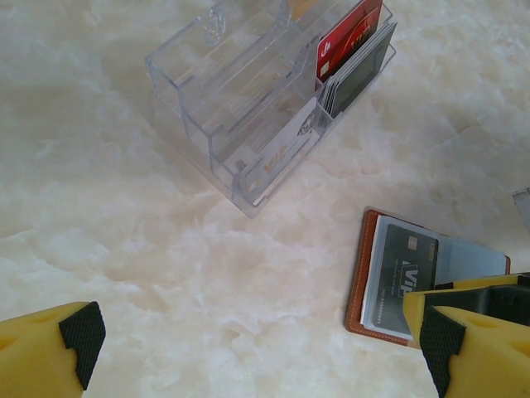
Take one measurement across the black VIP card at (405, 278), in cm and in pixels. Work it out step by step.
Physical size ≈ 8.4 cm
Endpoints: (397, 331), (414, 232)
Size in the image = √((414 - 397)² + (331 - 232)²) = 100 px
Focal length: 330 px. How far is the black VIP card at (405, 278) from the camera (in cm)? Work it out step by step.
Distance = focal length × physical size / size in the image = 330 × 8.4 / 100 = 27.7 cm
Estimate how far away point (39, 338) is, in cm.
7.0
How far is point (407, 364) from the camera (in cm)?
27.0
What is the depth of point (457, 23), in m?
0.359
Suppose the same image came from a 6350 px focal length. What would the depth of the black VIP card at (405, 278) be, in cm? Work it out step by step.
Distance = focal length × physical size / size in the image = 6350 × 8.4 / 100 = 533.4 cm
